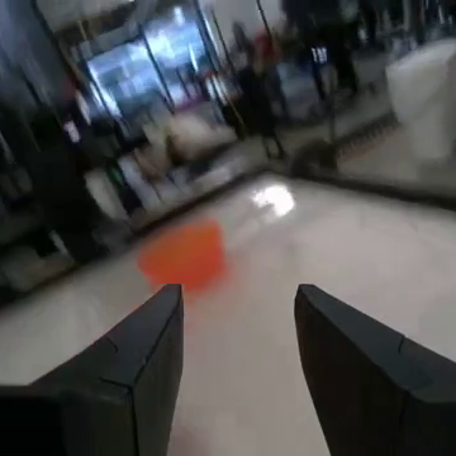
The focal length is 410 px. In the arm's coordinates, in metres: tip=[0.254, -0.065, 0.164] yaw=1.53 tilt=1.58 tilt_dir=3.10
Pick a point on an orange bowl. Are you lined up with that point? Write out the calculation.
Orange bowl: pixel (183, 257)
Spot straight below the gripper: below the picture
Offset right in the picture ≈ -0.098 m
Offset up in the picture ≈ 0.404 m
Picture right, in the arm's axes = (cos(yaw), sin(yaw)) = (cos(1.53), sin(1.53)) = (0.041, 0.999)
Picture up, in the arm's axes = (-sin(yaw), cos(yaw)) = (-0.999, 0.041)
Move = offset right × picture right + offset up × picture up = -0.098 × (0.041, 0.999) + 0.404 × (-0.999, 0.041) = (-0.408, -0.081) m
Target = tip + move = (0.254, -0.065) + (-0.408, -0.081) = (-0.154, -0.146) m
Distance to move = √((-0.408)² + (-0.081)²) = 0.416 m
Lined up (within 0.02 m)? 0.416 ≥ 0.02, so no
